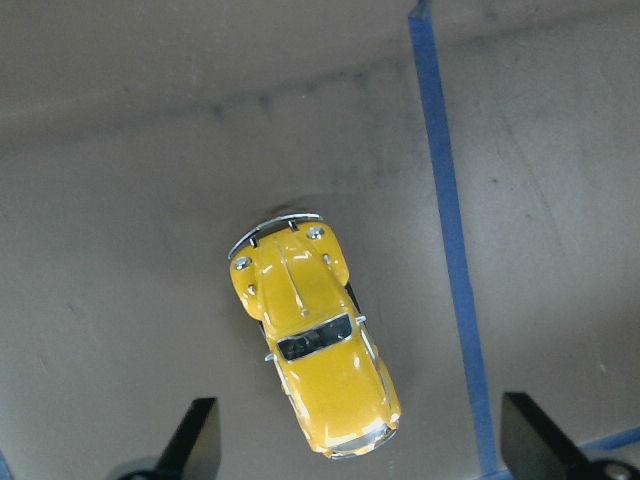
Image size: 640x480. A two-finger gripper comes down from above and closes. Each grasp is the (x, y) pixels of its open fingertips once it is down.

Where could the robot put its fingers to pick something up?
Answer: [[247, 362], [378, 299]]

